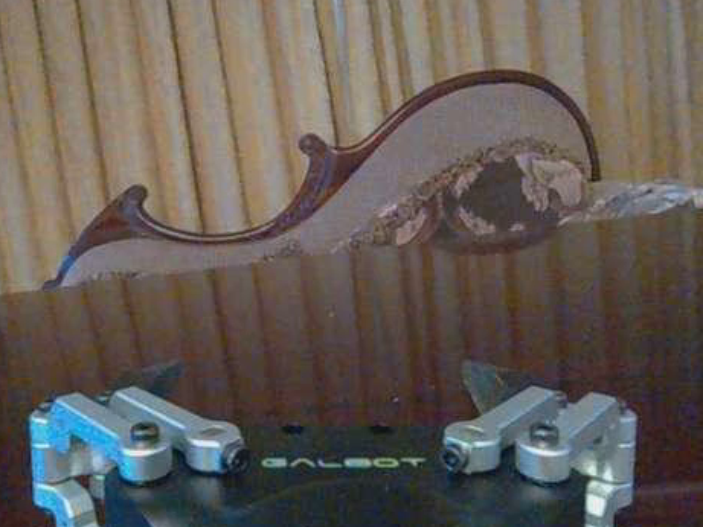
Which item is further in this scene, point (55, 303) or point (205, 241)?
point (205, 241)

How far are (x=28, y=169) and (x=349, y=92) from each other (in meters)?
1.324

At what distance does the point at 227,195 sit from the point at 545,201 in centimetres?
125.7

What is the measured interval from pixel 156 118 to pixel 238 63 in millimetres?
385

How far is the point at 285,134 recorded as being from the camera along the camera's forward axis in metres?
2.259

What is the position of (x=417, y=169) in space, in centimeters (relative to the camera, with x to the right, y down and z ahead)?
(18.3, -26.6, 170.0)

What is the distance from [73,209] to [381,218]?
141.5cm

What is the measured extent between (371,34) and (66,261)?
1344 mm

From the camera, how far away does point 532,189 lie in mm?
1491

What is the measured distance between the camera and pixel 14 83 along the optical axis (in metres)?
2.198

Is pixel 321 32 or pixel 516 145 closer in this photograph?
pixel 516 145

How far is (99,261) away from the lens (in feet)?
5.684

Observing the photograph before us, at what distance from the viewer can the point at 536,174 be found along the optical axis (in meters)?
1.496

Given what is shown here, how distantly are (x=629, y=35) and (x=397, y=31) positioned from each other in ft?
2.778

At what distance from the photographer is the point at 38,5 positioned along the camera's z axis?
2148mm

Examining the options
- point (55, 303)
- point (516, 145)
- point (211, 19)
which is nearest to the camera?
point (55, 303)

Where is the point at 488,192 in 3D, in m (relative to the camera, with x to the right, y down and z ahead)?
(0.336, -0.177, 1.505)

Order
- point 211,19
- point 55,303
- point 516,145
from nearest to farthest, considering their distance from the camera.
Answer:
point 55,303, point 516,145, point 211,19

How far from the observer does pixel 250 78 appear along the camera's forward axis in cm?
221.5

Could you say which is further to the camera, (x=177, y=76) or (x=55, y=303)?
(x=177, y=76)

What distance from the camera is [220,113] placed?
223.5 cm

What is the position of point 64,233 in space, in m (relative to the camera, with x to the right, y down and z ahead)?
(-1.168, -0.120, 2.324)

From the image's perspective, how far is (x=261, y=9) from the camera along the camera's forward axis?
7.106 feet
